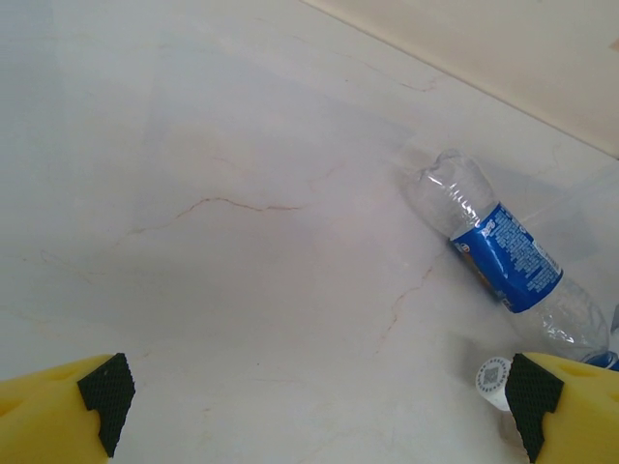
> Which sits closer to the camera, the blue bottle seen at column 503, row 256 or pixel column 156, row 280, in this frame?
Pixel column 156, row 280.
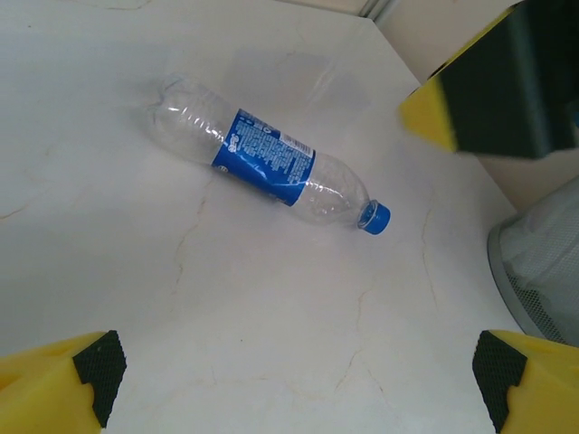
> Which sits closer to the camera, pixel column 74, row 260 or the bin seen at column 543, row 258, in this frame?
Pixel column 74, row 260.
